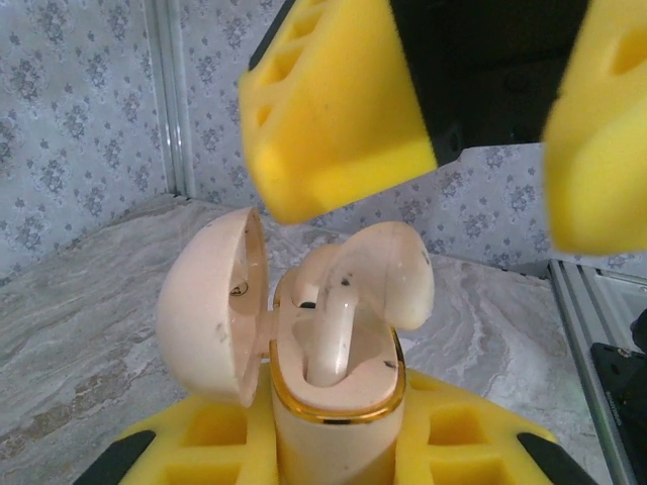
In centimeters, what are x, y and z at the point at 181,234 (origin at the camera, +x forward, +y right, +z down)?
(64.2, -22.7, -1.3)

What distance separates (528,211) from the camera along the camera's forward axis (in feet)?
2.091

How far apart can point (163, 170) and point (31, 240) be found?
294mm

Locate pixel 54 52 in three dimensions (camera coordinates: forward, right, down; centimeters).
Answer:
(52.4, -35.7, -25.5)

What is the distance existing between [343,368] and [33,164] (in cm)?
62.3

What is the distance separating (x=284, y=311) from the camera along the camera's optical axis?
0.226 ft

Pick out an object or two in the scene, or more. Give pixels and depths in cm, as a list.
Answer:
- open charging case (334, 404): 5.3 cm

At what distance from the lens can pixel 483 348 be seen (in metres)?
0.488

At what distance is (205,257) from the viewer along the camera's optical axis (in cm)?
6.0

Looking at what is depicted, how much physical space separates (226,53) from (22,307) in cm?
49.1

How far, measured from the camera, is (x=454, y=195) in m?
0.662

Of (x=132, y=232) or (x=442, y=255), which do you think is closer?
(x=132, y=232)

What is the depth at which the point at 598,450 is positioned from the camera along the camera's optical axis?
381 millimetres

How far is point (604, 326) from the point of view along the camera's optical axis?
544mm

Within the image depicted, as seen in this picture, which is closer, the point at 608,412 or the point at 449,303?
the point at 608,412

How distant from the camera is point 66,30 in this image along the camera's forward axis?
535mm

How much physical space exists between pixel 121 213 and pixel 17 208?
0.628 feet

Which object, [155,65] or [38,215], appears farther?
[155,65]
